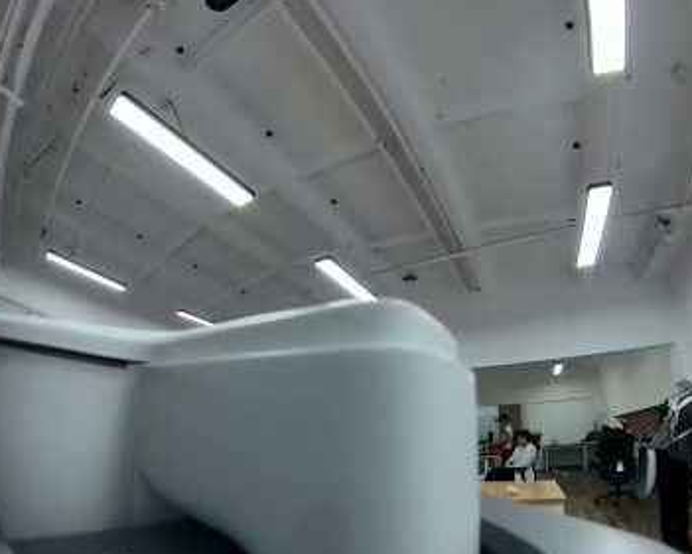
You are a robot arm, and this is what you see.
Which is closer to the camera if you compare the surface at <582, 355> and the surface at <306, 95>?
the surface at <306, 95>
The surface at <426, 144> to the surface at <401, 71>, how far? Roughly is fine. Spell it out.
sixty centimetres
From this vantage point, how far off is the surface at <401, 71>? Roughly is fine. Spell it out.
one hundred ninety centimetres
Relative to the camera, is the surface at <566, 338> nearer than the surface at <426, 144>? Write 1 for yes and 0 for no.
0
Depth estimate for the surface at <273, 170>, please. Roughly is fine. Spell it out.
two hundred eighty-five centimetres
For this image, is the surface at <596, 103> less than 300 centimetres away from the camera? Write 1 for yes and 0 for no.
1
